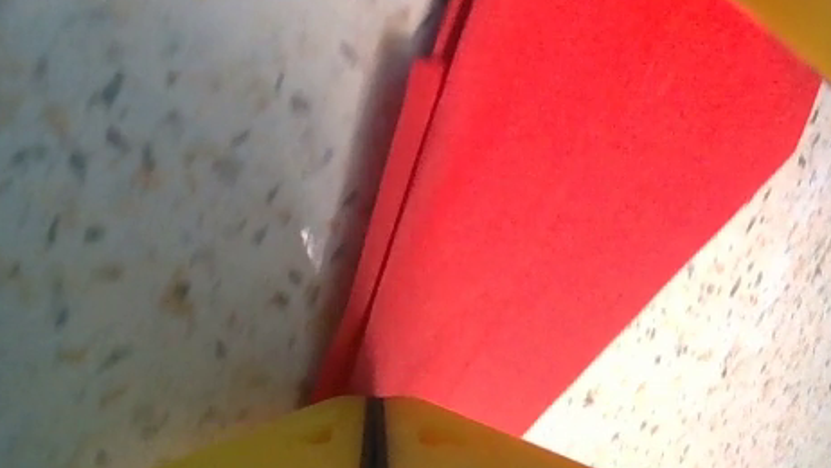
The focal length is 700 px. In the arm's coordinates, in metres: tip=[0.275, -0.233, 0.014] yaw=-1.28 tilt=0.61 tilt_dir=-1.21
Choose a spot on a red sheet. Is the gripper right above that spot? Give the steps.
Red sheet: pixel (599, 110)
Spot straight below the gripper: (351, 406)
Gap right in the image ≈ 0.042 m
Gap up in the image ≈ 0.035 m
Image right, in the arm's axes = (cos(yaw), sin(yaw)) = (cos(-1.28), sin(-1.28)) = (0.287, -0.958)
Image up, in the arm's axes = (-sin(yaw), cos(yaw)) = (0.958, 0.287)
Move = gap right * image right + gap up * image up = 0.042 * (0.287, -0.958) + 0.035 * (0.958, 0.287) = (0.046, -0.030) m
New position = tip + move = (0.275, -0.233) + (0.046, -0.030) = (0.321, -0.263) m
Length of the move = sqrt(0.046^2 + (-0.030)^2) = 0.055 m
Lined up (within 0.02 m)? 0.055 >= 0.02, so no
